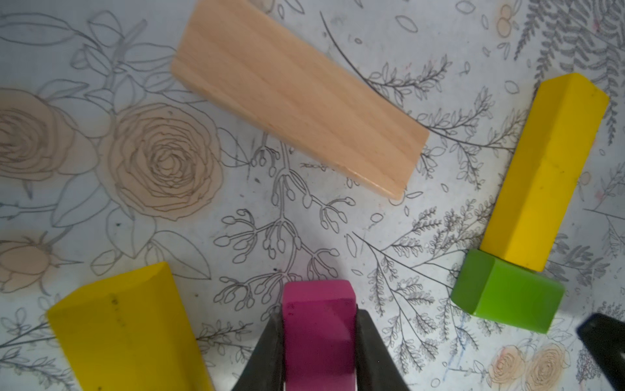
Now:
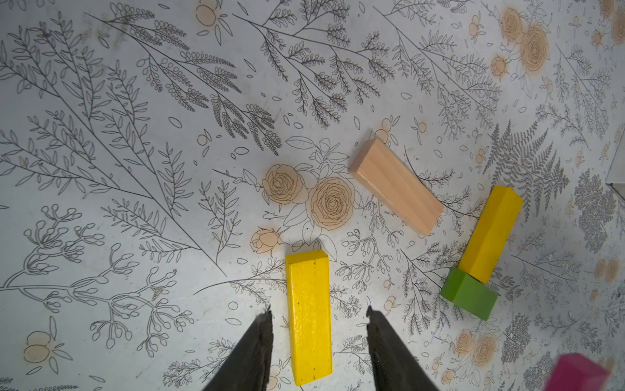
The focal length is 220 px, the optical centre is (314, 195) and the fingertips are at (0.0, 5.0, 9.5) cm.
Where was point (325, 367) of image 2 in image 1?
out of view
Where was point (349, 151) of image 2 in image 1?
[177, 39]
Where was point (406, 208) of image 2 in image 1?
[332, 145]
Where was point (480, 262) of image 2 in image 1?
[526, 232]
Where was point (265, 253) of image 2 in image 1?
[26, 289]
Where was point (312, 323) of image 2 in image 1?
out of view
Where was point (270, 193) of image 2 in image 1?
out of view
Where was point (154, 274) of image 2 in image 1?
out of view
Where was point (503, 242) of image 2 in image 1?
[570, 188]
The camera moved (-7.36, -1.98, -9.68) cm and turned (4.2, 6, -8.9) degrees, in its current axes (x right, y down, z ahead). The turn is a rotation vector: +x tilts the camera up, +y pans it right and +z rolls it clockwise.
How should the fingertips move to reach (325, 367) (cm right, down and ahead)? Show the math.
In image 1: out of view, so can't triangulate
Depth by eye ≈ 17.0 cm
Right of the camera ≈ 0.8 cm
Down from the camera ≈ 12.4 cm
Offset = (right, down, depth) - fingertips = (0.8, 12.4, 17.0) - (0.0, 5.0, 9.5) = (0.8, 7.4, 7.5) cm
Between the fingers? no
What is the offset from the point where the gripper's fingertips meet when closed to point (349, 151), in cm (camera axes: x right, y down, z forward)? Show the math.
In image 1: (177, 39)
Lens distortion: small
Without the rotation = (177, 39) rotated by (-4.2, -6, 8.9) degrees = (177, 32)
Parallax in x = 177 - 349 = -172 px
Pixels from centre = 177 - 314 = -137 px
Depth = (focal length · move right - pixels from centre · move ahead) / parallax = (220 · (-7.36) - (-137) · (-9.68)) / (-172) = (-1619.2 - 1326.16) / (-172) = -2945.36 / (-172) = 17.1 cm
Right of the camera ≈ 2.7 cm
Down from the camera ≈ -3.2 cm
Offset = (right, down, depth) - fingertips = (2.7, -3.2, 17.1) - (0.0, 5.0, 9.5) = (2.7, -8.2, 7.6) cm
Between the fingers? no
